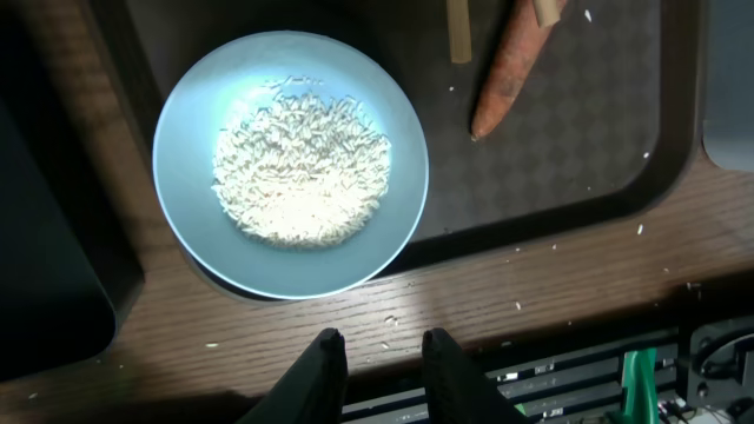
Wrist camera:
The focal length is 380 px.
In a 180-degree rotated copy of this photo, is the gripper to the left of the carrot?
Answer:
No.
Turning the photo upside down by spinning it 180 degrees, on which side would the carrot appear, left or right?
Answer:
Left.
